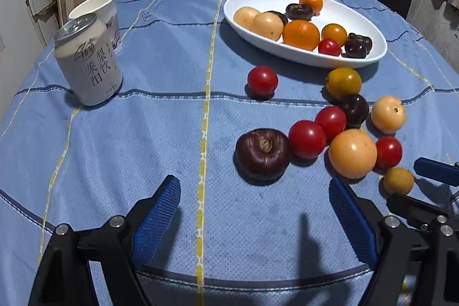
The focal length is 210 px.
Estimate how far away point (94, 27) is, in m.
0.146
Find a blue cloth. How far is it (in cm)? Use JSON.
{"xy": [285, 276], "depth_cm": 11.6}
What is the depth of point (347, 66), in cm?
22.1
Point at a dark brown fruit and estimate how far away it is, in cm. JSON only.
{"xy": [354, 107], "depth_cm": 18.3}
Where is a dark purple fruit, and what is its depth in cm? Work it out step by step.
Pixel: (264, 151)
Edge pixels: (235, 154), (291, 154)
Size in the image = 291 − 235 = 56 px
True size ≈ 4.2 cm
Depth = focal length × true size / size in the image = 210 × 4.2 / 56 = 15.8 cm
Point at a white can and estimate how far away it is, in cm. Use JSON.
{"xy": [84, 53], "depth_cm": 14.4}
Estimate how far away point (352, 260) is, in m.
0.122
